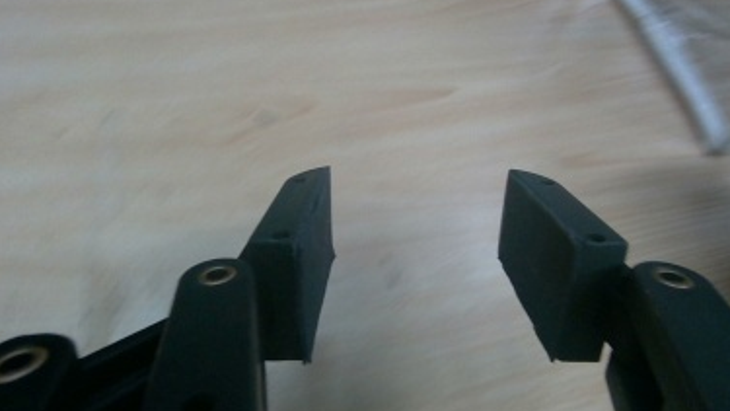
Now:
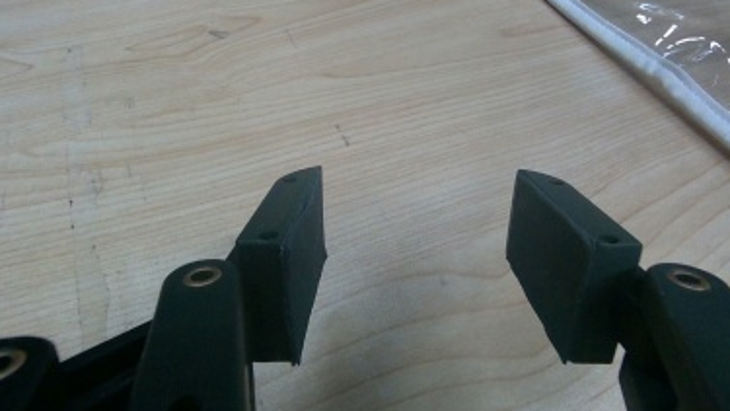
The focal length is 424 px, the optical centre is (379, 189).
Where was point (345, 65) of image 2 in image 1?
[394, 178]
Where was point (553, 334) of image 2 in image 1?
on the gripper
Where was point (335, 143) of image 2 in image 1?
[375, 275]
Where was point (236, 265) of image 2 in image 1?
on the gripper
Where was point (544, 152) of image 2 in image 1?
hidden
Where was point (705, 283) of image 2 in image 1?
on the gripper
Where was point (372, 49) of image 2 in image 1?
[424, 162]
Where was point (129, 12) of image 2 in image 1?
[176, 77]
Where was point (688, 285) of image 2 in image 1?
on the gripper
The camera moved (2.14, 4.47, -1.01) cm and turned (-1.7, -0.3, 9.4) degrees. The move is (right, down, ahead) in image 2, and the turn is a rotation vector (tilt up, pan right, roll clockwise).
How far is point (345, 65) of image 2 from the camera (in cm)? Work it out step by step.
Match in image 1: (394, 178)
Lens distortion: small
Without the rotation = (394, 178) rotated by (1.7, 0.3, -9.4) degrees = (393, 163)
Parallax in y = 163 − 65 = 98 px
Pixels from centre = 163 − 189 = -26 px
Depth = (focal length × move down − pixels from centre × move ahead) / parallax = (424 × 4.47 − (-26) × (-1.01)) / 98 = (1895.28 − 26.26) / 98 = 1869.02 / 98 = 19.1 cm
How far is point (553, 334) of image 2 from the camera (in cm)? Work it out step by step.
Match in image 1: it moves with the camera, so can't triangulate
Depth by eye ≈ 8.4 cm
